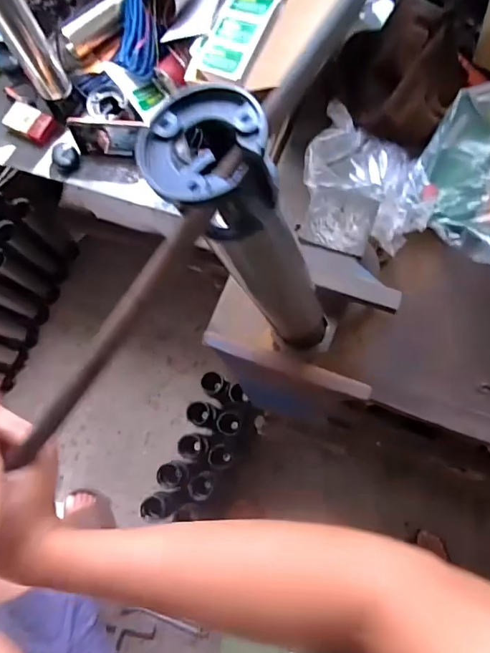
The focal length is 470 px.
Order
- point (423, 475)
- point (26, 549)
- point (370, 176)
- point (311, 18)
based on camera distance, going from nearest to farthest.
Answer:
point (26, 549) < point (370, 176) < point (311, 18) < point (423, 475)

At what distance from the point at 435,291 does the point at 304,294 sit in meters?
0.359

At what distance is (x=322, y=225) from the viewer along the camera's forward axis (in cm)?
61.6

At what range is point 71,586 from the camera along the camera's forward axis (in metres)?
0.320

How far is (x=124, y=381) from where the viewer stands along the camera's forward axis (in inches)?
57.83

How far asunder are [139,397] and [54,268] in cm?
47.7

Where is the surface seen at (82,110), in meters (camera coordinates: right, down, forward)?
(-0.323, -0.431, 0.980)

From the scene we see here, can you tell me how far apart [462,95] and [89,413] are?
1277 mm

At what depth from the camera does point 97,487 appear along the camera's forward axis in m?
1.423

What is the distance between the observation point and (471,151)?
0.696 m

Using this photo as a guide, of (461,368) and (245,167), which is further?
(461,368)

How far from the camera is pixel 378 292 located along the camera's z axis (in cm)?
53.1

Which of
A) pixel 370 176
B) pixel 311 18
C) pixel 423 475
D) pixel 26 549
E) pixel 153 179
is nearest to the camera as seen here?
pixel 153 179

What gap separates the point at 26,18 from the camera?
848 millimetres

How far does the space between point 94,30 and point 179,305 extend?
751mm

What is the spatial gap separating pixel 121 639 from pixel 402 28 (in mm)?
1544

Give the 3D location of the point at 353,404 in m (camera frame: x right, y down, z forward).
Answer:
(0.317, 0.227, 1.327)

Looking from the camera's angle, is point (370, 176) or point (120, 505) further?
point (120, 505)

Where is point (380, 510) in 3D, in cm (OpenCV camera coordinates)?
(40.7, 55.1, 135.2)

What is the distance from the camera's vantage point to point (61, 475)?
56.67 inches

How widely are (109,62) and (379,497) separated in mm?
1296

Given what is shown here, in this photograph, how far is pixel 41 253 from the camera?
1456 millimetres

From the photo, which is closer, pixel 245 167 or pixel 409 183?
pixel 245 167
